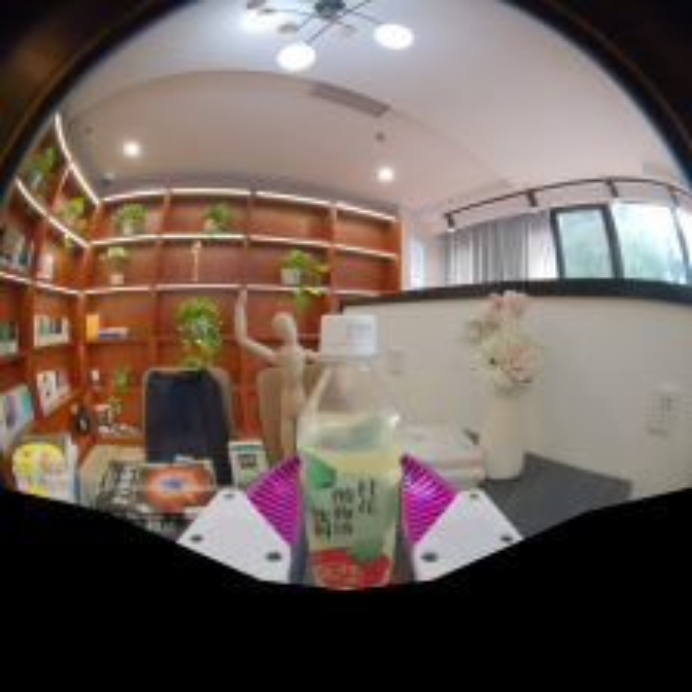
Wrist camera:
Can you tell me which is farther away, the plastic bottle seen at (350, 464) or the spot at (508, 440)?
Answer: spot at (508, 440)
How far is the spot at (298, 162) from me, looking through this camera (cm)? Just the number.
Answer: 187
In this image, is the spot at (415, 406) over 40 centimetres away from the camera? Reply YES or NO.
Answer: YES
